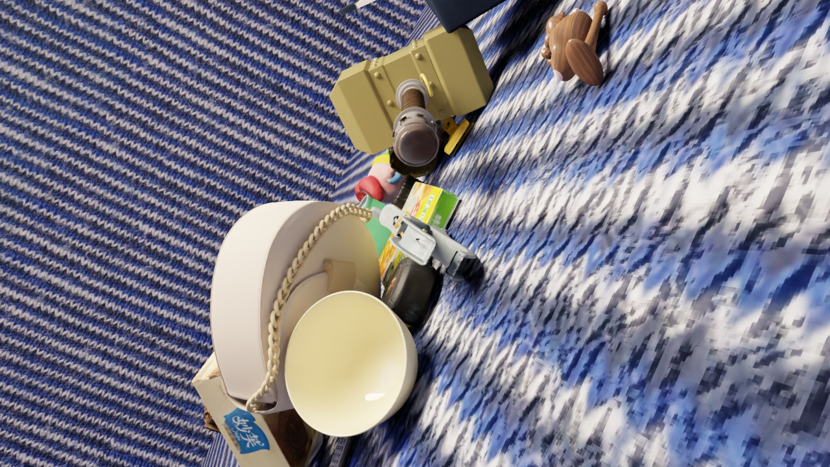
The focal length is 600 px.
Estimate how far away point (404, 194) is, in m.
0.810
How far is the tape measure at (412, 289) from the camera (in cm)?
58.5
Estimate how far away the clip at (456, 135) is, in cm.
77.0
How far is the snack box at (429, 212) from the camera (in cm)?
71.6
